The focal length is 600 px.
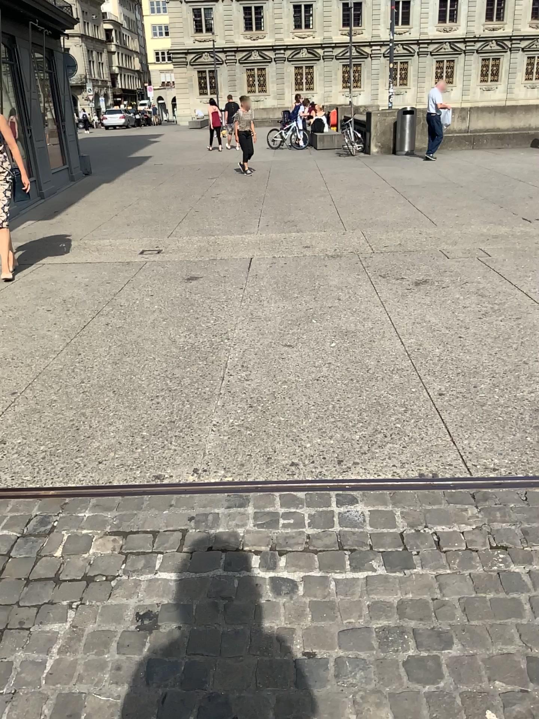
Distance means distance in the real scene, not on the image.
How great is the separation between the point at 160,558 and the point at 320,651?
0.66m

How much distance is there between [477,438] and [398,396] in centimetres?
55

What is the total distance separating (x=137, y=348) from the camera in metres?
4.07

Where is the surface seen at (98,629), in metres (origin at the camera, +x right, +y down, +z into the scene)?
(-0.52, 0.84, 1.81)

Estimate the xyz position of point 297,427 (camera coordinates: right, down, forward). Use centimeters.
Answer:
(14, 37, 295)

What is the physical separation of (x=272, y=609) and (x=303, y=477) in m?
0.75

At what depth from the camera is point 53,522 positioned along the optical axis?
2293 millimetres

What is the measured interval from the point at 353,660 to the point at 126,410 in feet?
6.22

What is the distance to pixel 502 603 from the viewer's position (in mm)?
1834

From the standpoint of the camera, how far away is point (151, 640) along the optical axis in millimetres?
1762

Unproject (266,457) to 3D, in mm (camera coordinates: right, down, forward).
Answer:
(-7, 480, 2701)

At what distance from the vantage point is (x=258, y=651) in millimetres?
1715

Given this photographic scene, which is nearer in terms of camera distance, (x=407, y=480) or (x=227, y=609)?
(x=227, y=609)

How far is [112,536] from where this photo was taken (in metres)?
2.20

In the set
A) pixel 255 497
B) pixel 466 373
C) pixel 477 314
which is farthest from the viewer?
pixel 477 314

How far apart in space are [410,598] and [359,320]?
109 inches

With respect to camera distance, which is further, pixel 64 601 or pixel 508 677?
pixel 64 601

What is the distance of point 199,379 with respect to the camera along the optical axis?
3.55 meters

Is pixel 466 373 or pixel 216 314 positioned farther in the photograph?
pixel 216 314

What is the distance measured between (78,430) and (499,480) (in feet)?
6.51

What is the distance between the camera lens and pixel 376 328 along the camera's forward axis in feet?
14.0

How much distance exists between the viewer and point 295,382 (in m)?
3.47

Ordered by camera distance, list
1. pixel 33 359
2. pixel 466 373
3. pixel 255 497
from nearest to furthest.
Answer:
pixel 255 497 < pixel 466 373 < pixel 33 359
